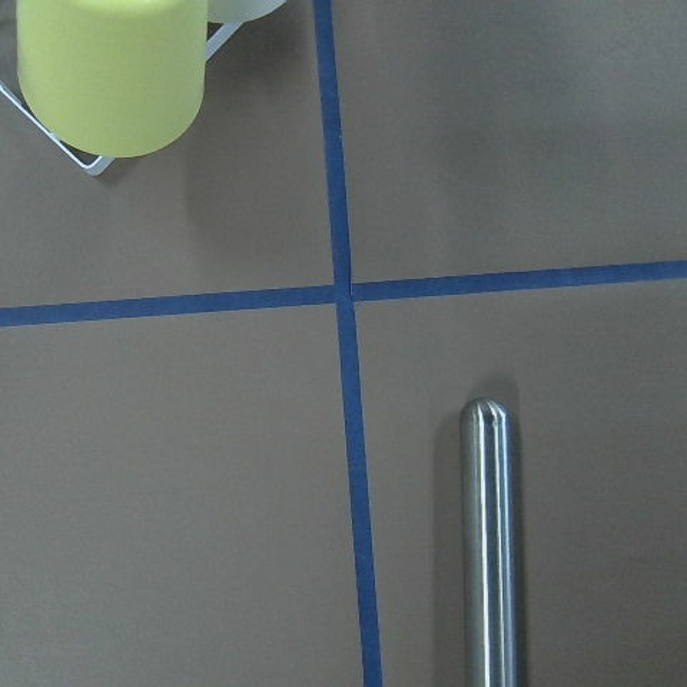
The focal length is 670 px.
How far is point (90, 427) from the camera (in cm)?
35.3
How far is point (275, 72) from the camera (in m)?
0.357
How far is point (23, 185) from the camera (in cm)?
35.5
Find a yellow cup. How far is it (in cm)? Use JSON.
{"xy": [112, 70], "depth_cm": 22.3}
